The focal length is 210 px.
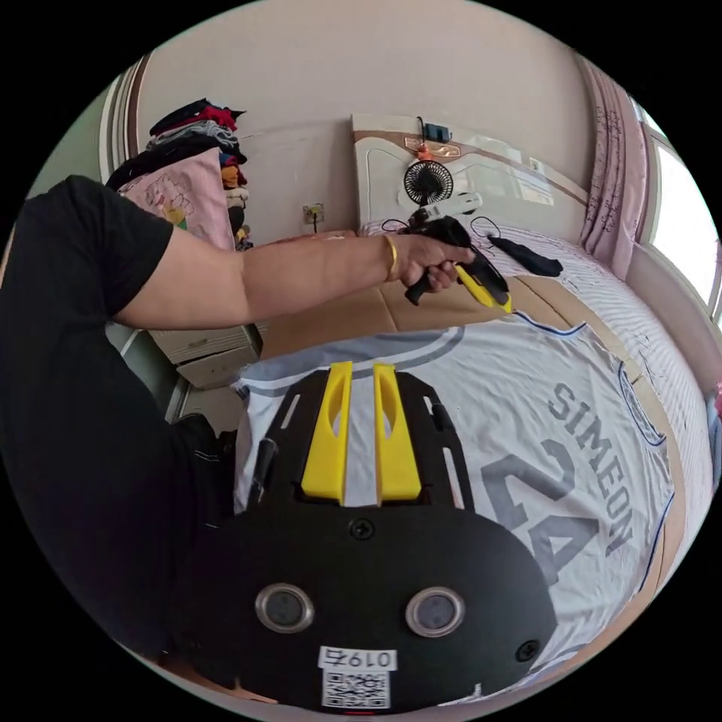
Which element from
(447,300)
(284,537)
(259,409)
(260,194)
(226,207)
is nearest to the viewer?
(284,537)

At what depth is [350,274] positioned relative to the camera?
27.5 cm

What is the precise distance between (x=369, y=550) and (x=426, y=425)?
5.1 centimetres

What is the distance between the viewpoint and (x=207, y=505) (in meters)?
0.211

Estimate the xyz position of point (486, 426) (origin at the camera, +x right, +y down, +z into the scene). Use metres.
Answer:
(0.169, 0.081, 0.255)

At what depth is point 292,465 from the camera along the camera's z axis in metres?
0.065

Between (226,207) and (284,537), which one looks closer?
(284,537)

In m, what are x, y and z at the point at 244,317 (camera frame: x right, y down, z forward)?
(-0.159, -0.066, 0.257)

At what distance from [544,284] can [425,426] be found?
2.870 feet

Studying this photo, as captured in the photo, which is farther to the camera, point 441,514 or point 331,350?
point 331,350

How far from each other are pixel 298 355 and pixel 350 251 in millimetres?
190

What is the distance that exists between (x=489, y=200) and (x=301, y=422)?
154.9cm

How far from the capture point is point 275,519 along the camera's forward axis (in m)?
0.045

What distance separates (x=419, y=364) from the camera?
332mm

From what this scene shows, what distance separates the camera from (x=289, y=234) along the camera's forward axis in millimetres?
1045

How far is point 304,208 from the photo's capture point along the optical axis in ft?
3.158

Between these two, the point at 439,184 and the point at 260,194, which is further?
the point at 260,194

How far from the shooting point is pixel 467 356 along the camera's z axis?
0.340m

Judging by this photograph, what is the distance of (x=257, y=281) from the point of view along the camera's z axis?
238 millimetres

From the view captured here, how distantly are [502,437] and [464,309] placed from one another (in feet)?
0.989

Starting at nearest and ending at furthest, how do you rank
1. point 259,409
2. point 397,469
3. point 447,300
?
1. point 397,469
2. point 259,409
3. point 447,300

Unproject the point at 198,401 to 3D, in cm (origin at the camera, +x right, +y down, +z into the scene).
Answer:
(-102.6, 21.6, 108.8)

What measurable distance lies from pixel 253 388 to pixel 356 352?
0.589ft
